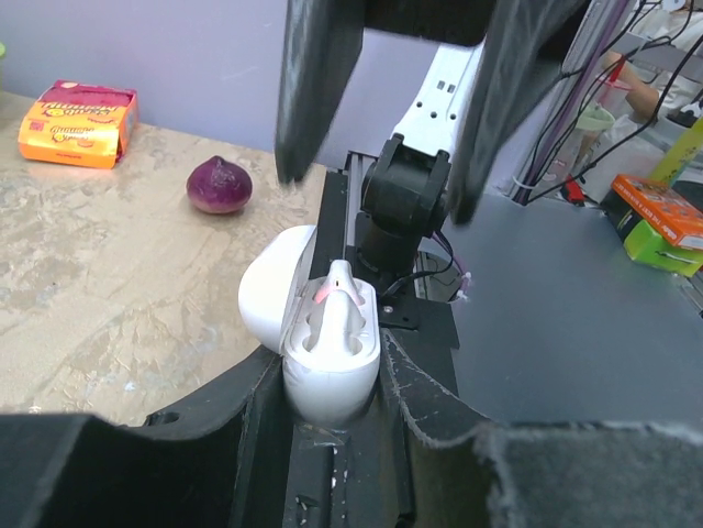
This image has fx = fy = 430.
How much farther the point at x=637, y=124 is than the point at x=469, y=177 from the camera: 0.65 m.
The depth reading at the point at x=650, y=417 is 0.43 m.
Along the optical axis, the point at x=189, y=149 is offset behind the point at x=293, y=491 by 0.33 m.
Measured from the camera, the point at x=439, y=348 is 0.43 m away.
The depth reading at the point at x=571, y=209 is 0.78 m.
